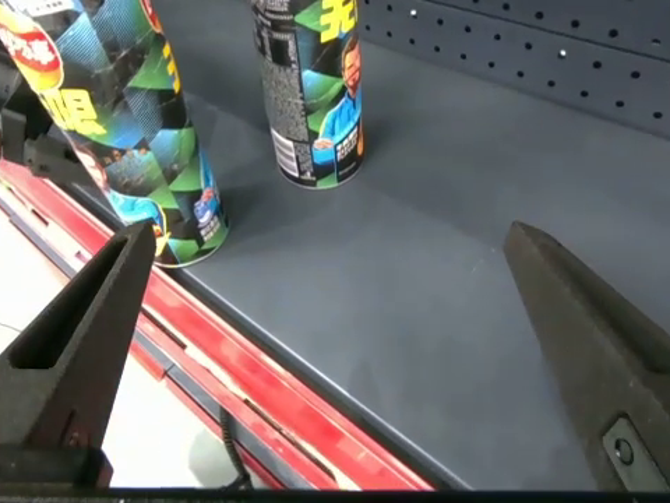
What's the as-the-crow-flies distance from the surface at (451, 210) to the surface at (653, 397)? Reply in plain English. Answer: The Euclidean distance from the surface at (451, 210) to the surface at (653, 397) measures 24.4 centimeters.
How far off is the surface at (653, 397) from whoever took this picture? Reply in plain English. Answer: The camera is separated from the surface at (653, 397) by 7.3 centimeters.
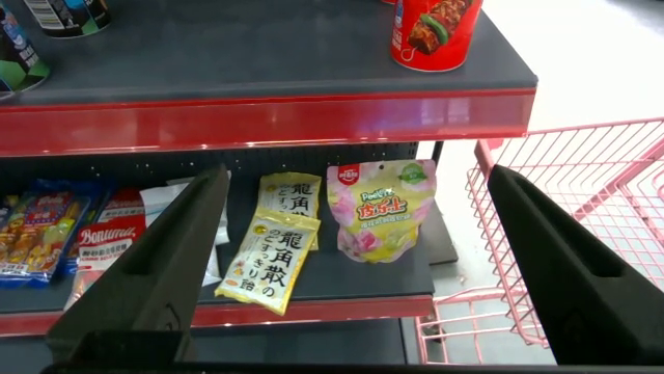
What's the as-the-crow-flies distance from the surface at (379, 315) to the surface at (464, 208)? Reply in plain English. Answer: The Euclidean distance from the surface at (379, 315) to the surface at (464, 208) measures 87.1 centimeters.
How far off is the surface at (611, 64) from whoever took this picture? Reply in plain English. Answer: The camera is separated from the surface at (611, 64) by 182.7 centimeters.
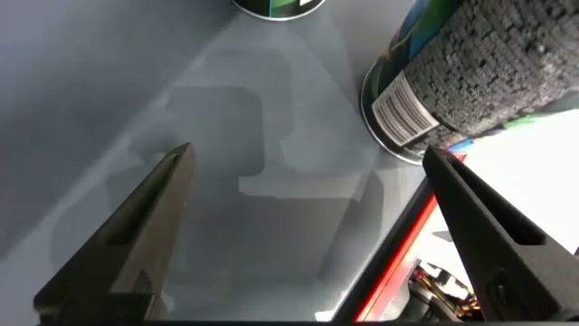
What's the as-the-crow-flies distance from the surface at (71, 61) to the surface at (275, 214)? Reply in plain English. Answer: The Euclidean distance from the surface at (71, 61) to the surface at (275, 214) measures 14.2 centimeters.
How far off is the surface at (409, 84) from whoever took this picture? Reply in plain English. Answer: The camera is separated from the surface at (409, 84) by 11.0 centimeters.
